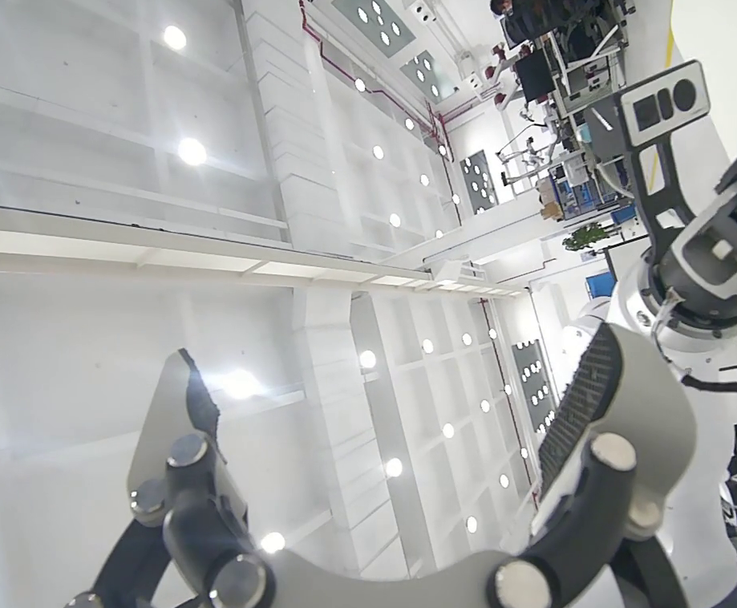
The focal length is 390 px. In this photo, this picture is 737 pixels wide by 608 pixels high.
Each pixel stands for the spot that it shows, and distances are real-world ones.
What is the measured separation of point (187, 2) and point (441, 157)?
189.31 inches

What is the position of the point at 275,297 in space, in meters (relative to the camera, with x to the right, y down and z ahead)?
(-0.937, -0.079, 3.939)

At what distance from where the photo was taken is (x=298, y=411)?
12.193 ft

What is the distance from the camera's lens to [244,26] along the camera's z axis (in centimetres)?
439.8

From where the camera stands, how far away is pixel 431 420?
5.187m

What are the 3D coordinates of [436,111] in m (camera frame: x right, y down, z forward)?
(1.341, -3.754, 7.556)

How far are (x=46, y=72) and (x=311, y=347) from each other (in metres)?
3.036

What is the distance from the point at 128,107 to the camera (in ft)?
10.594

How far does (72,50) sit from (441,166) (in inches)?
231.06

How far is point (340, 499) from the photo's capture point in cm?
357.7

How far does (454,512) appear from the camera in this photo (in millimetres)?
4985

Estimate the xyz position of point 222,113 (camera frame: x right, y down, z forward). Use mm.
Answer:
(-1507, -1995, 4012)

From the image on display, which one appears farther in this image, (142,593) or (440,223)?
(440,223)

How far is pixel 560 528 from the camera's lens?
71 mm

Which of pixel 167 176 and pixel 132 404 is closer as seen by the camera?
pixel 132 404

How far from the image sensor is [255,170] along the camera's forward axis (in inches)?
161.89

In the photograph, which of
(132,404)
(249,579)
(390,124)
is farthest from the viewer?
(390,124)

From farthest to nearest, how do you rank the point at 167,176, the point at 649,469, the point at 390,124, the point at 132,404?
the point at 390,124
the point at 167,176
the point at 132,404
the point at 649,469

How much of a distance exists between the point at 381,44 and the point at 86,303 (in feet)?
20.066

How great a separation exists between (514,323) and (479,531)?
11.568 feet

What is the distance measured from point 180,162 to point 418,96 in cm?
524.8

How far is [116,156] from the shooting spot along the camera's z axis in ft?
10.058

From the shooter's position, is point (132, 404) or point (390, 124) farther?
point (390, 124)
